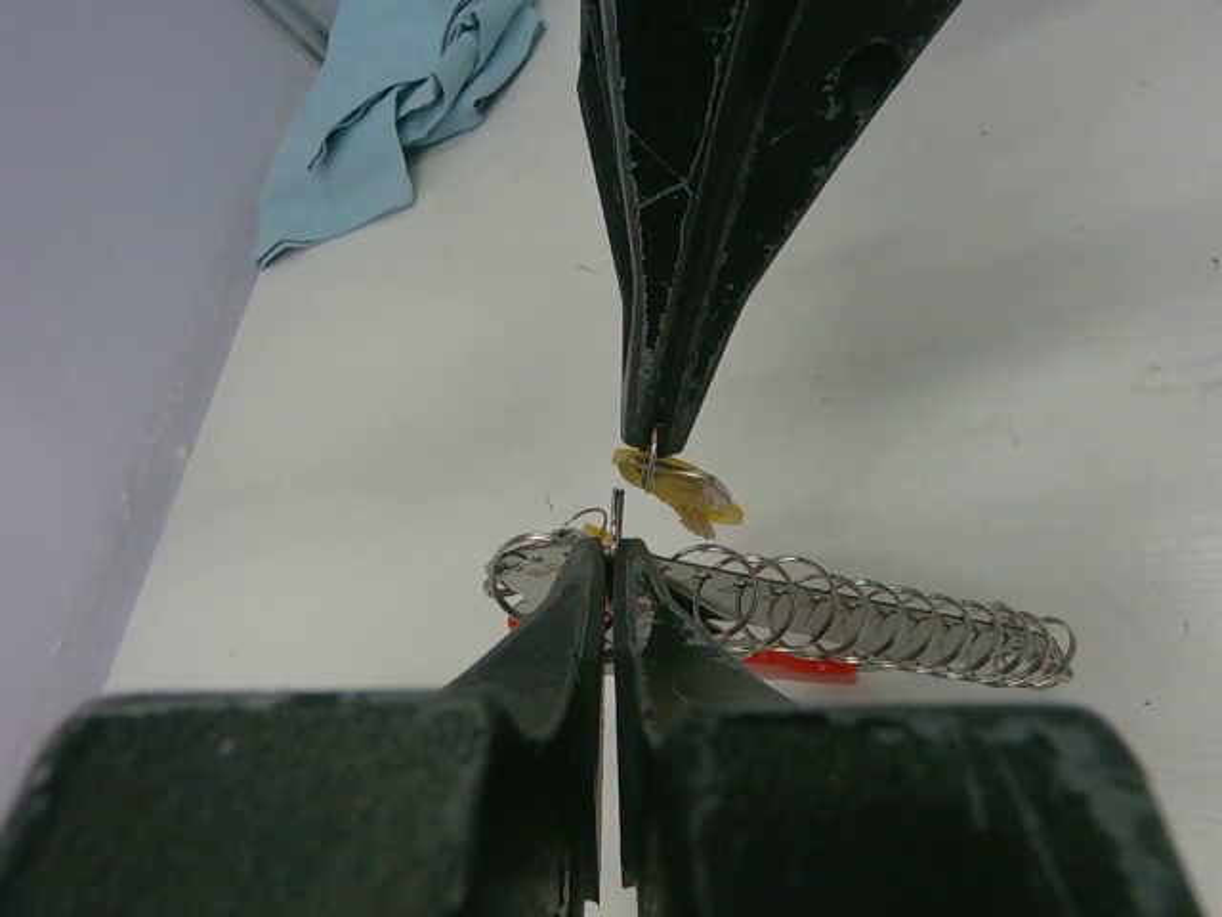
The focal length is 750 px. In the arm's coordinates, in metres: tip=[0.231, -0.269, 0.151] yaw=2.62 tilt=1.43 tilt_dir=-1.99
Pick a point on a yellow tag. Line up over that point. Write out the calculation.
Yellow tag: at (701, 501)
Spot straight below the gripper: (854, 677)
Offset right in the image ≈ 0.013 m (measured parallel to the ground, though from here the point appears left of the landing spot)
Offset up in the image ≈ 0.014 m
Image right, in the arm's axes = (cos(yaw), sin(yaw)) = (cos(2.62), sin(2.62)) = (-0.867, 0.498)
Image up, in the arm's axes = (-sin(yaw), cos(yaw)) = (-0.498, -0.867)
Move = offset right × image right + offset up × image up = 0.013 × (-0.867, 0.498) + 0.014 × (-0.498, -0.867) = (-0.018, -0.006) m
New position = tip + move = (0.231, -0.269) + (-0.018, -0.006) = (0.213, -0.275) m
Length of the move = √((-0.018)² + (-0.006)²) = 0.019 m
Lined up already (within 0.02 m)? 0.019 < 0.02, so yes
